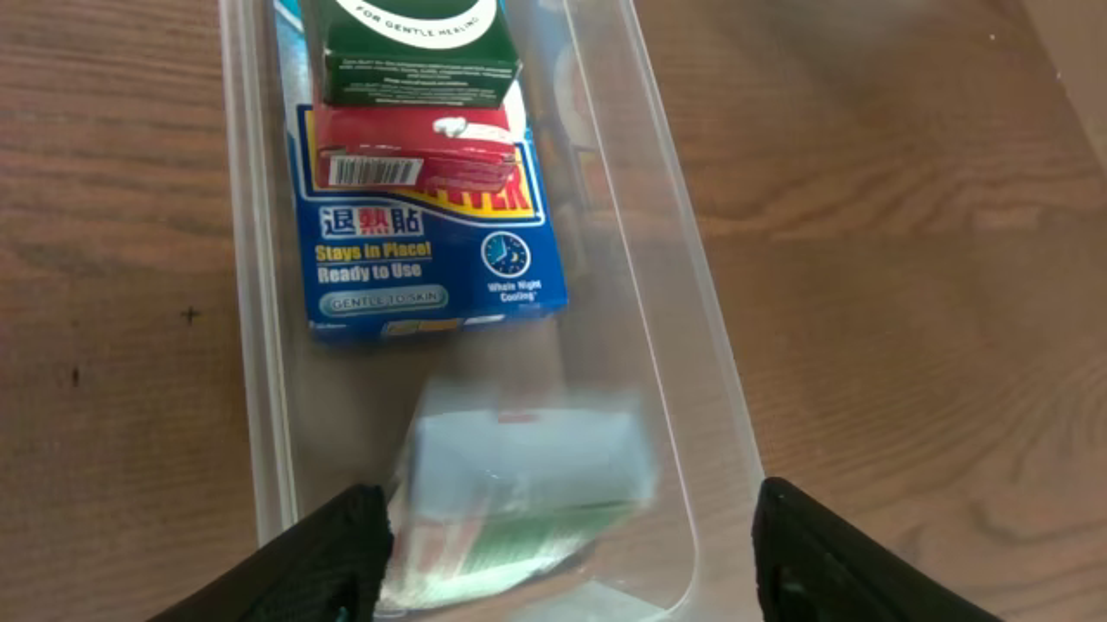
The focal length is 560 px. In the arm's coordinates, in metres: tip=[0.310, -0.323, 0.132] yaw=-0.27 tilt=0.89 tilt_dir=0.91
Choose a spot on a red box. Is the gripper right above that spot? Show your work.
Red box: pixel (390, 147)
Spot straight below the gripper: (397, 512)
Gap right in the picture: about -0.026 m
Gap up in the picture: about 0.114 m
Picture right, in the arm's axes = (cos(yaw), sin(yaw)) = (cos(-0.27), sin(-0.27)) = (0.964, -0.267)
Picture up, in the arm's axes = (-sin(yaw), cos(yaw)) = (0.267, 0.964)
Move = gap right * picture right + gap up * picture up = -0.026 * (0.964, -0.267) + 0.114 * (0.267, 0.964) = (0.005, 0.117) m
Goal = tip + move = (0.310, -0.323) + (0.005, 0.117) = (0.315, -0.206) m
Length of the move = sqrt(0.005^2 + 0.117^2) = 0.117 m
Lined up (within 0.02 m)? 0.117 >= 0.02, so no
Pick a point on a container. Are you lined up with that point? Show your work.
Container: pixel (635, 344)
Spot straight below the gripper: (397, 512)
Gap right in the picture: about 0.108 m
Gap up in the picture: about 0.080 m
Picture right, in the arm's axes = (cos(yaw), sin(yaw)) = (cos(-0.27), sin(-0.27)) = (0.964, -0.267)
Picture up, in the arm's axes = (-sin(yaw), cos(yaw)) = (0.267, 0.964)
Move = gap right * picture right + gap up * picture up = 0.108 * (0.964, -0.267) + 0.080 * (0.267, 0.964) = (0.125, 0.048) m
Goal = tip + move = (0.310, -0.323) + (0.125, 0.048) = (0.435, -0.275) m
Length of the move = sqrt(0.125^2 + 0.048^2) = 0.134 m
Lined up (within 0.02 m)? 0.134 >= 0.02, so no
